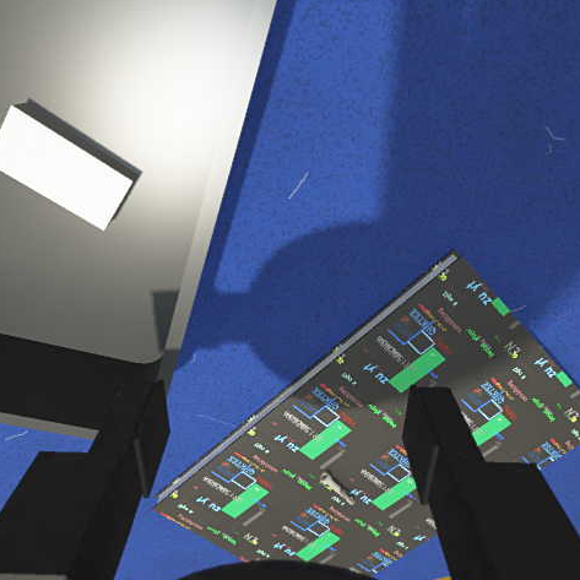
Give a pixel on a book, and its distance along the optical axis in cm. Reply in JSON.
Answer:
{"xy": [362, 429], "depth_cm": 24.0}

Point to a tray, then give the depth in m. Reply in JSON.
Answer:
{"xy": [128, 95], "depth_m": 0.166}

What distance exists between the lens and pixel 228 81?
0.167 metres

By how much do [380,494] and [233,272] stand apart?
0.158 m

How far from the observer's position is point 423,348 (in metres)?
0.220

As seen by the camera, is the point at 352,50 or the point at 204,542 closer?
the point at 352,50

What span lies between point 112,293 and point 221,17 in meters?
0.118

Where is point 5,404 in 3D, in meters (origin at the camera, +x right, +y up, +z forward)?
(-0.108, -0.043, 0.173)

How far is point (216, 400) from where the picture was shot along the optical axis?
23.6cm

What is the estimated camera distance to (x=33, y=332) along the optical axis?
20.6 cm

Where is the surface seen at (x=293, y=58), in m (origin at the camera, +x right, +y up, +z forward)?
(0.001, 0.085, 0.168)

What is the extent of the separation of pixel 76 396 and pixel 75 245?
62mm

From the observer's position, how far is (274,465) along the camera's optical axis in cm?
24.7

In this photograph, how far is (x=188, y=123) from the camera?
17.2 cm

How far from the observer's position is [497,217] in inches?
8.00

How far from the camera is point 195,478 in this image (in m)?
0.247

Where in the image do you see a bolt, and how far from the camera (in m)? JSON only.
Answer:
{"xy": [336, 487], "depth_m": 0.251}

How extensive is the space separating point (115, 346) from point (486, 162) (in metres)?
0.182

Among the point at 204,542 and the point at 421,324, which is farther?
the point at 204,542

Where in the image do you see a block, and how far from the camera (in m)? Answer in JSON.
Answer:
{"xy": [60, 164], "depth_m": 0.162}

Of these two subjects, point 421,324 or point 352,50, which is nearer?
point 352,50
